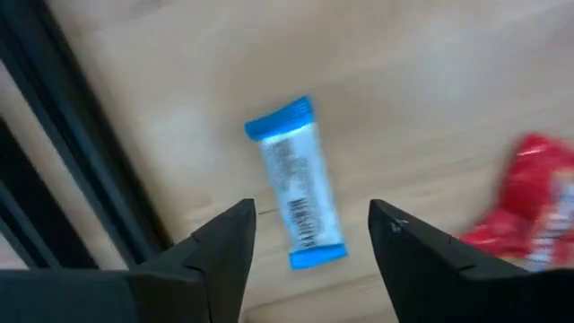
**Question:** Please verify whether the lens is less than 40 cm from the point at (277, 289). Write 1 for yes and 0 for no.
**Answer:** 1

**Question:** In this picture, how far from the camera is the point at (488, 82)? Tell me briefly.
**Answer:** Its depth is about 14.3 cm.

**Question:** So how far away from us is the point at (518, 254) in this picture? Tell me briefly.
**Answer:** Roughly 15.6 cm.

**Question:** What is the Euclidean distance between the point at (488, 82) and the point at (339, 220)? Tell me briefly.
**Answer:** 10.5 cm or so.

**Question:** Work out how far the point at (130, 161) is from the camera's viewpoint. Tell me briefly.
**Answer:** Somewhere near 16.0 cm.

